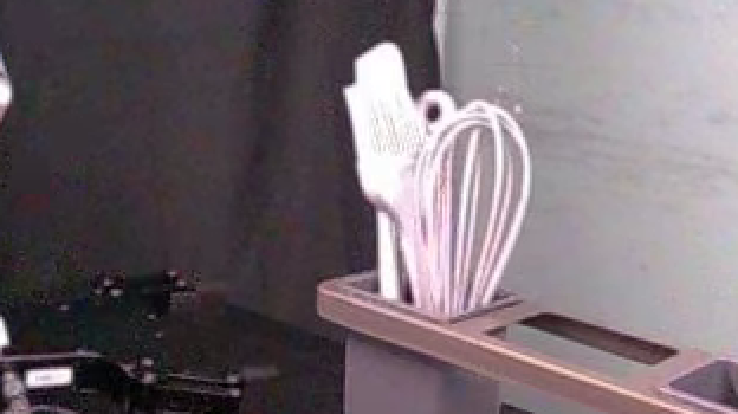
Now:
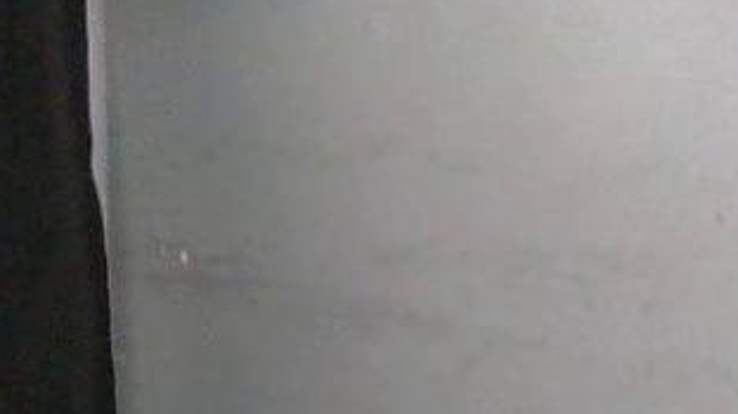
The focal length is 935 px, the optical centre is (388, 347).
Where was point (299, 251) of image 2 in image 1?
[635, 107]
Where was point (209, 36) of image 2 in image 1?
out of view
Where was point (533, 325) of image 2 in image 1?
out of view
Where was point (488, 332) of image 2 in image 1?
out of view
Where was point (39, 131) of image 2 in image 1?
out of view
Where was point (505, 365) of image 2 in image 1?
out of view
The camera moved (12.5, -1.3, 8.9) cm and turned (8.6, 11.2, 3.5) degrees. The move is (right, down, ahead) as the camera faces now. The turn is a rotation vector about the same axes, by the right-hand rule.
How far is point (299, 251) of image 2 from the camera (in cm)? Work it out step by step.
Match in image 1: (635, 107)
Lens distortion: small
With the camera's turn undone = (635, 107) rotated by (-8.6, -11.2, -3.5) degrees = (433, 249)
Shift in x = 433 - 299 = 134 px
Pixels from centre = 433 - 388 = 45 px
Depth = (focal length * move right - pixels from centre * move ahead) / shift = (935 * 12.5 - 45 * 8.9) / 134 = (11687.5 - 400.5) / 134 = 11287 / 134 = 84.2 cm
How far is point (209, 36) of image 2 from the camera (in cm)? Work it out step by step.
Match in image 1: out of view, so can't triangulate
Depth: about 83.6 cm
